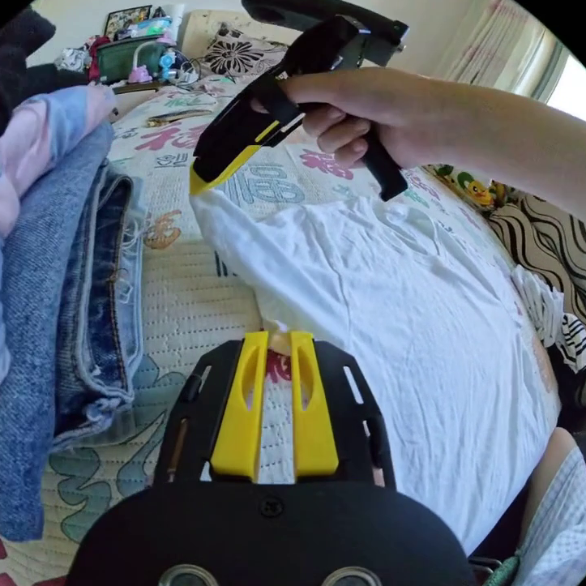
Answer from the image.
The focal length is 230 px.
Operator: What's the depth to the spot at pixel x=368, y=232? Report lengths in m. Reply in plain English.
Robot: The spot at pixel x=368, y=232 lies at roughly 0.452 meters from the camera.
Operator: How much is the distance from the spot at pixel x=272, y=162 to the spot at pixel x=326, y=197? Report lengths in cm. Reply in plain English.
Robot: A string stretched from the spot at pixel x=272, y=162 to the spot at pixel x=326, y=197 would measure 18.2 centimeters.
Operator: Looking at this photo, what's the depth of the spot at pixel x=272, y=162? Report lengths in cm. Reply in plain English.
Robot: The spot at pixel x=272, y=162 is at a depth of 55.6 centimeters.
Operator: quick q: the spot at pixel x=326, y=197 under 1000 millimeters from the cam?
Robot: Yes.
